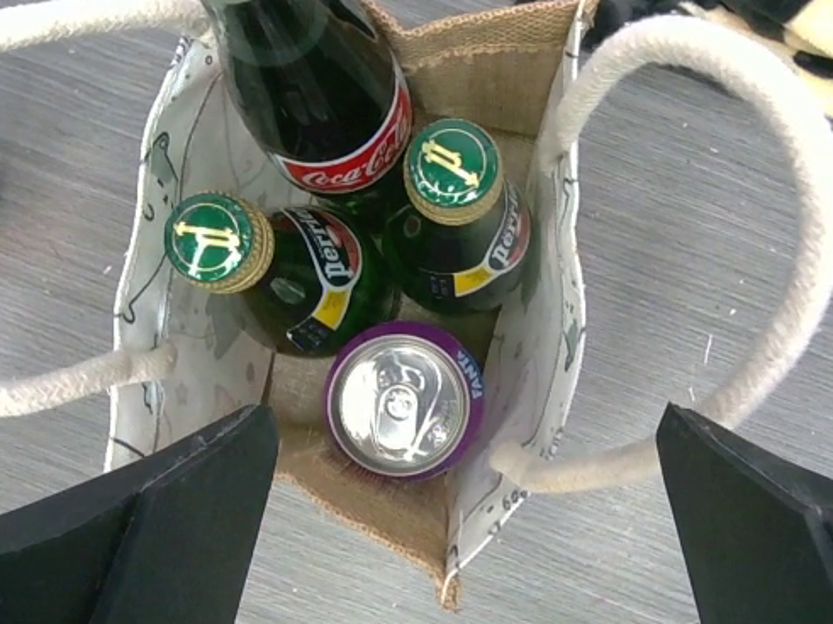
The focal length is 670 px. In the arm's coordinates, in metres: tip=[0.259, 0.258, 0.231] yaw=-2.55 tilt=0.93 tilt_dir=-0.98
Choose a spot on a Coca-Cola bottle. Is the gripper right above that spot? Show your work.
Coca-Cola bottle: at (306, 73)
Going straight down, the gripper lands at: (467, 403)
Offset right in the picture ≈ -0.043 m
Offset up in the picture ≈ 0.093 m
Picture right, in the arm's axes = (cos(yaw), sin(yaw)) = (cos(-2.55), sin(-2.55)) = (-0.830, -0.558)
Picture up, in the arm's axes = (-sin(yaw), cos(yaw)) = (0.558, -0.830)
Move = offset right · picture right + offset up · picture up = -0.043 · (-0.830, -0.558) + 0.093 · (0.558, -0.830) = (0.088, -0.053) m
Goal = tip + move = (0.259, 0.258) + (0.088, -0.053) = (0.347, 0.205) m
Length of the move = √(0.088² + (-0.053)²) = 0.103 m
Lined up (within 0.02 m)? 0.103 ≥ 0.02, so no
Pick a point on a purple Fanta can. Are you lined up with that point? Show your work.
Purple Fanta can: at (402, 402)
Going straight down, the gripper lands at: (467, 403)
Offset right in the picture ≈ -0.025 m
Offset up in the picture ≈ 0.001 m
Picture right, in the arm's axes = (cos(yaw), sin(yaw)) = (cos(-2.55), sin(-2.55)) = (-0.830, -0.558)
Picture up, in the arm's axes = (-sin(yaw), cos(yaw)) = (0.558, -0.830)
Move = offset right · picture right + offset up · picture up = -0.025 · (-0.830, -0.558) + 0.001 · (0.558, -0.830) = (0.021, 0.013) m
Goal = tip + move = (0.259, 0.258) + (0.021, 0.013) = (0.280, 0.271) m
Length of the move = √(0.021² + 0.013²) = 0.025 m
Lined up (within 0.02 m)? 0.025 ≥ 0.02, so no
